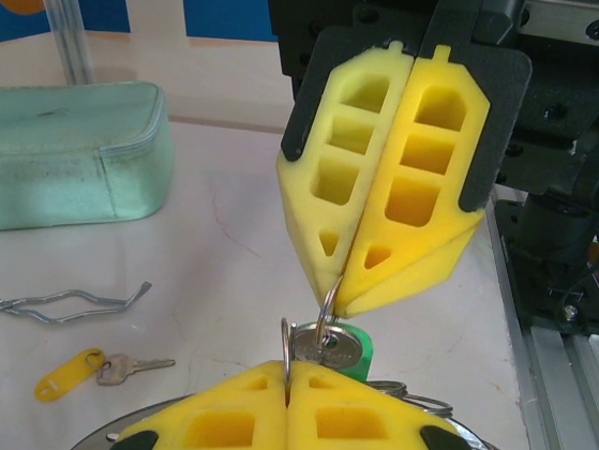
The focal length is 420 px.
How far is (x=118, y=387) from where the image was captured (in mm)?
283

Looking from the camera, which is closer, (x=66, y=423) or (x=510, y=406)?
(x=66, y=423)

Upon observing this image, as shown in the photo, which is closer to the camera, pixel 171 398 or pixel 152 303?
pixel 171 398

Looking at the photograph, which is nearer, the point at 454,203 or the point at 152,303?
the point at 454,203

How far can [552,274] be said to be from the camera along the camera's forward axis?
1.244 feet

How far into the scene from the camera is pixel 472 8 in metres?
0.102

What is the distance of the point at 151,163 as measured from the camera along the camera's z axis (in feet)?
1.481

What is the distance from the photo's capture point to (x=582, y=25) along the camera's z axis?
11.2cm

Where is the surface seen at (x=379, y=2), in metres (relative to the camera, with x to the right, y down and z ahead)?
(0.022, -0.061, 0.117)

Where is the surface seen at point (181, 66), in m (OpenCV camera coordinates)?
(-0.213, -0.286, 0.752)

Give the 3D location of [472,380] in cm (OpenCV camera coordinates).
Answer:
(12.2, 11.0, 30.1)

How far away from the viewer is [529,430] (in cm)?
27.1

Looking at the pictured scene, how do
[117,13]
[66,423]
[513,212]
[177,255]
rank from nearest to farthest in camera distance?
[66,423], [177,255], [513,212], [117,13]

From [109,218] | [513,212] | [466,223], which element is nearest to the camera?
[466,223]

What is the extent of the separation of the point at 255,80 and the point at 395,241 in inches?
27.20

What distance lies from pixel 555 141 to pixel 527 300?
0.266 meters

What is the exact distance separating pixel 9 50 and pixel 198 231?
1.708 feet

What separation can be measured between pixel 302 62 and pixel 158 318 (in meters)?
0.262

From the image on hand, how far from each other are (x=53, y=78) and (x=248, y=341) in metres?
0.703

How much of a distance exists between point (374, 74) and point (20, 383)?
314mm

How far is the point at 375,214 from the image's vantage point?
9.7 cm

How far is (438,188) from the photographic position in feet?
0.314

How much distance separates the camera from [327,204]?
0.100 meters
